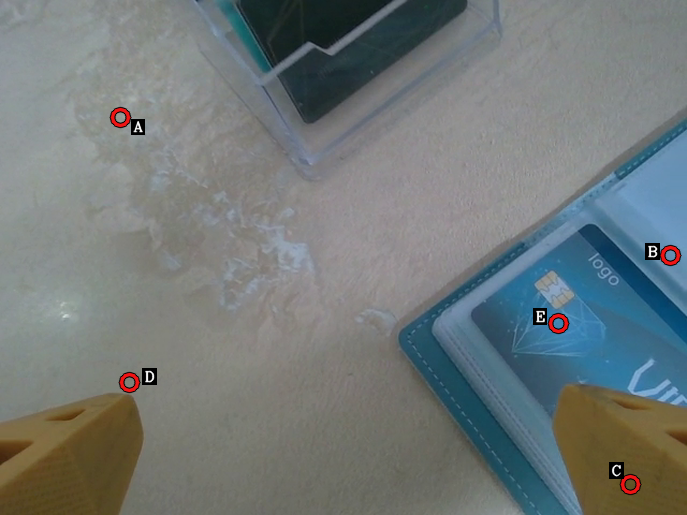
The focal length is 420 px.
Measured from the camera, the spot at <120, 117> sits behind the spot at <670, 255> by 6 centimeters.
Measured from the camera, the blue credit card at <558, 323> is 14 centimeters away.
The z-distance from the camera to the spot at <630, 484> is 7 centimeters.
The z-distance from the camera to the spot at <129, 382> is 17 centimeters.
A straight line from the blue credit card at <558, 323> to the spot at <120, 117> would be 21 centimeters long.
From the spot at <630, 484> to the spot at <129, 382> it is 16 centimeters.
